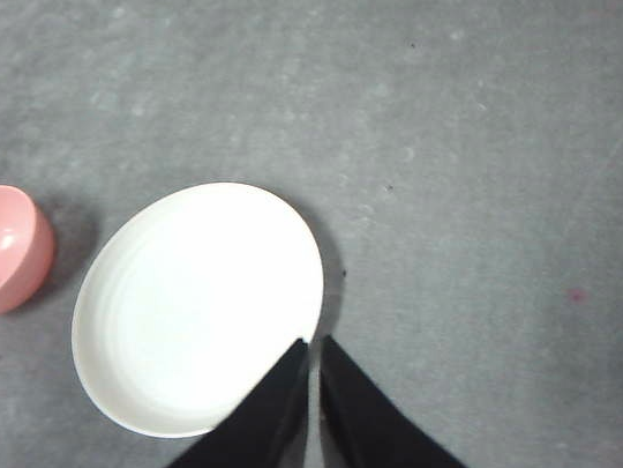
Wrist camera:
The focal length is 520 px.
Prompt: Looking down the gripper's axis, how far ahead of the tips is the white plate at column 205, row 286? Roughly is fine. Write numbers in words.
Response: twenty-seven centimetres

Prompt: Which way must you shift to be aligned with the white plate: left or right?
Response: left

